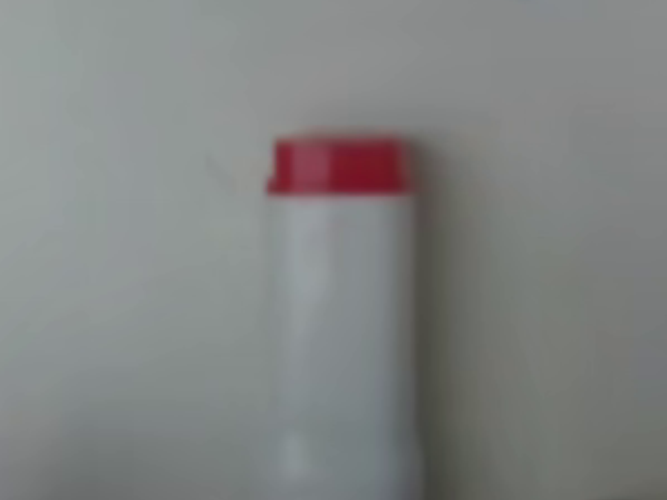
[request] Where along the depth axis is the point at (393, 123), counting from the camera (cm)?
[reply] 13.4
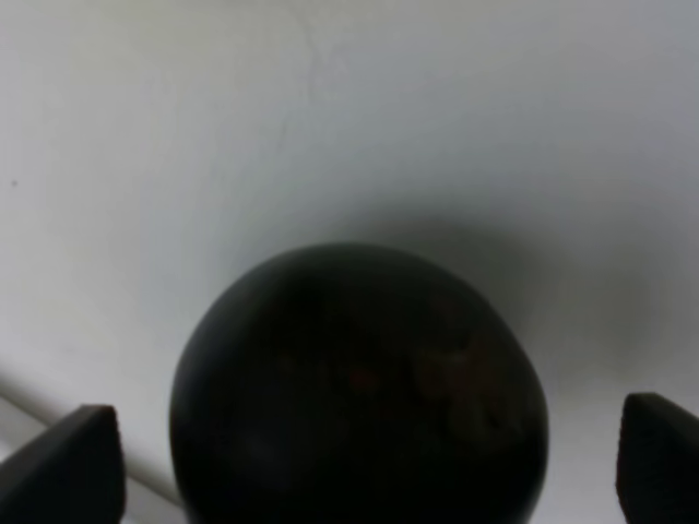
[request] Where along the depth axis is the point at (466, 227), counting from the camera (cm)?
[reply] 14.0
